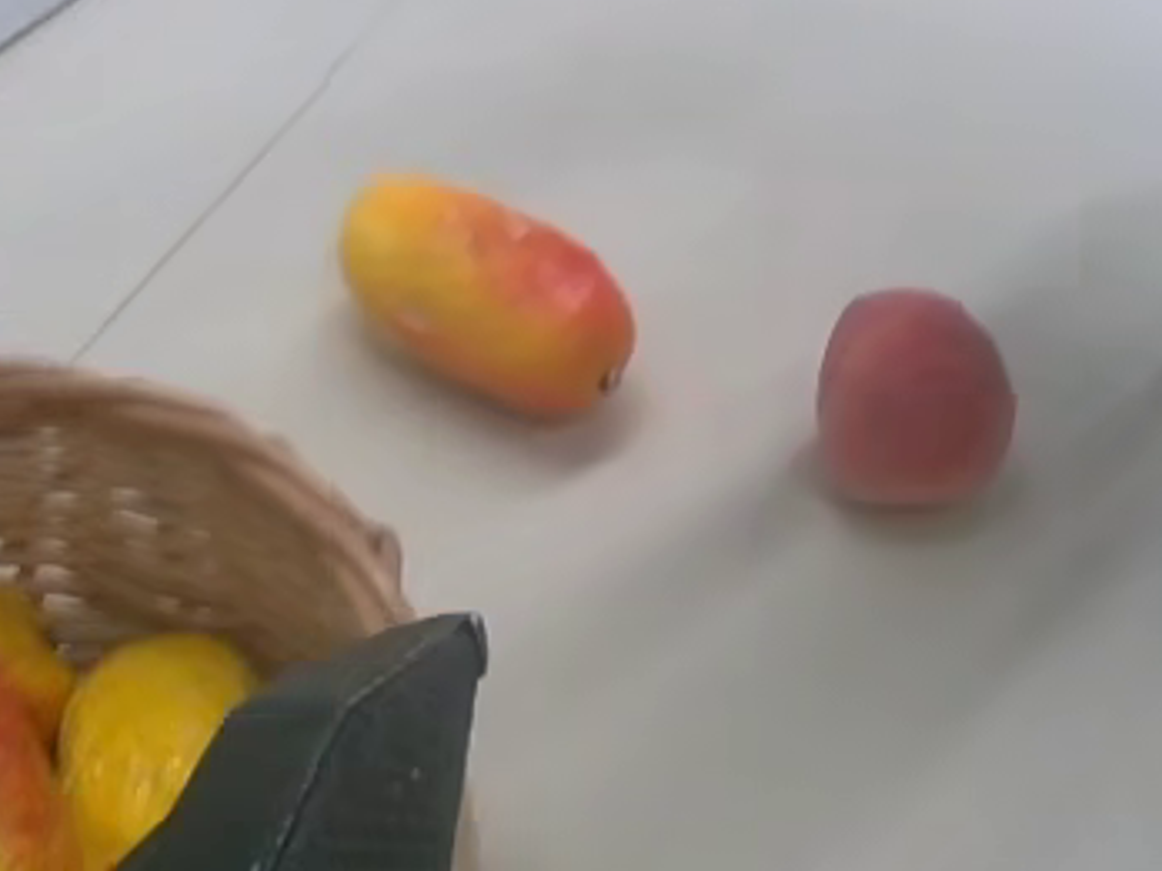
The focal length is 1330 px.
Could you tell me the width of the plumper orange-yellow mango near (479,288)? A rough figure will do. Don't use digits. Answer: Fifty-one millimetres
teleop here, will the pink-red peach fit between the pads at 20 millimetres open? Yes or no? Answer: No
